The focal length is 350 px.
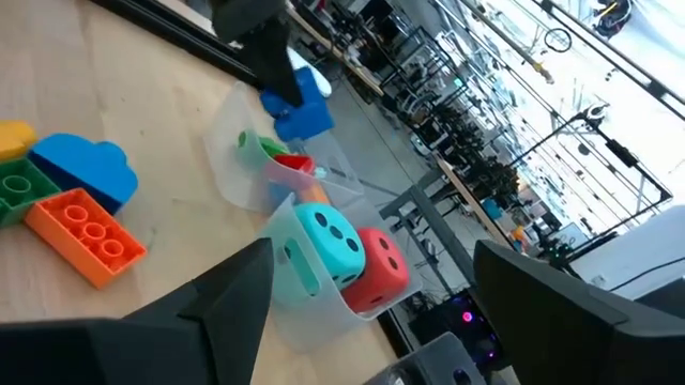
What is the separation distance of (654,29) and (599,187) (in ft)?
4.919

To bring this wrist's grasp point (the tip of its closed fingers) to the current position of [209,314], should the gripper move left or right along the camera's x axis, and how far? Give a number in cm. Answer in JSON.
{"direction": "left", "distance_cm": 3.6}

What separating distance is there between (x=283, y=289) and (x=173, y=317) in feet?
0.885

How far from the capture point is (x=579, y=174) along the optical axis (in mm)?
3625

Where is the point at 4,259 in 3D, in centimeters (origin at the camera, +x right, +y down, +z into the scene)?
(-19.7, 3.8, 19.9)

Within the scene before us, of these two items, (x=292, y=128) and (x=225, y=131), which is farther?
(x=225, y=131)

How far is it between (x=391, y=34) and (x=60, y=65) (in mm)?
5125

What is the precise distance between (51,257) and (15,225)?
0.028m

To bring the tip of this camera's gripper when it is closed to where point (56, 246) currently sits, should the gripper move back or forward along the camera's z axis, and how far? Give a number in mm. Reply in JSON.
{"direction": "forward", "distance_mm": 107}

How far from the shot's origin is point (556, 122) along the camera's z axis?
150.55 inches

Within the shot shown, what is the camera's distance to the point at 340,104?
4628mm

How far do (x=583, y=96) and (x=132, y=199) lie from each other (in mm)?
4426

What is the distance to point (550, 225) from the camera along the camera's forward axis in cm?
344.6

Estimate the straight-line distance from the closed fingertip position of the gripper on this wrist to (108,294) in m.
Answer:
0.212

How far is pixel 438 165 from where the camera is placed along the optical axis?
8.707 feet

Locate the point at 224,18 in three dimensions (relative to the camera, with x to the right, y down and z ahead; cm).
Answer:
(-8.4, -12.2, 23.9)

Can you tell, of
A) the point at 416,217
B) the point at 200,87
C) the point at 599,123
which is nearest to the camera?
the point at 200,87

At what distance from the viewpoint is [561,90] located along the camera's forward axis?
3.769 metres

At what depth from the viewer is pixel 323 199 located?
435mm

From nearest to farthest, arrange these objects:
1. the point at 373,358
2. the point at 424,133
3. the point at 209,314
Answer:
the point at 209,314 < the point at 373,358 < the point at 424,133

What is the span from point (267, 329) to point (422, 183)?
2581mm

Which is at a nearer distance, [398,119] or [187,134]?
[187,134]

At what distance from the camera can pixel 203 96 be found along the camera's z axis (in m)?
0.488

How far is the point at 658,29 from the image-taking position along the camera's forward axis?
3.092 meters

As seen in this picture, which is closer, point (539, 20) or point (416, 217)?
point (416, 217)

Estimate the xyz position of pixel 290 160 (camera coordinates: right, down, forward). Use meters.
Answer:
(-0.071, -0.044, 0.456)

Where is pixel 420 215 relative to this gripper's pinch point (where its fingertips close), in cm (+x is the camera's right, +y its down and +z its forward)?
(62.4, 16.0, 280.1)
